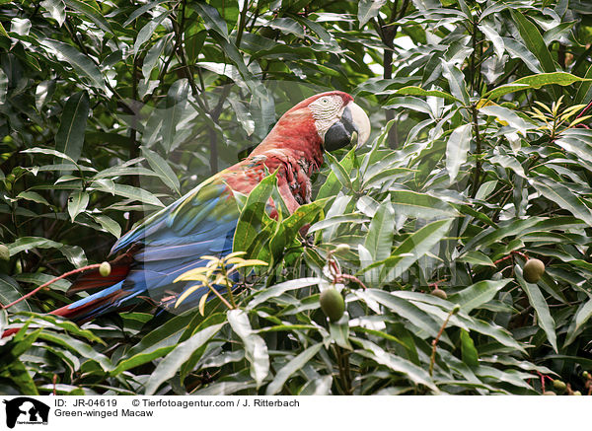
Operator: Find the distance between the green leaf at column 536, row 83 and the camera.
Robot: Roughly 1.48 m.
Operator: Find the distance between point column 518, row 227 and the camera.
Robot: Roughly 1.47 m.
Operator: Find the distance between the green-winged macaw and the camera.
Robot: Roughly 1.71 m.
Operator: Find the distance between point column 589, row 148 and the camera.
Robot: Roughly 1.50 m.
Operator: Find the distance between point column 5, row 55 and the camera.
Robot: Roughly 1.87 m.
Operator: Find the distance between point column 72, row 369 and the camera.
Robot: Roughly 1.36 m.
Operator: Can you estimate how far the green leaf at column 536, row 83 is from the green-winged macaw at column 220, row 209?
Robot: They're about 0.65 m apart.
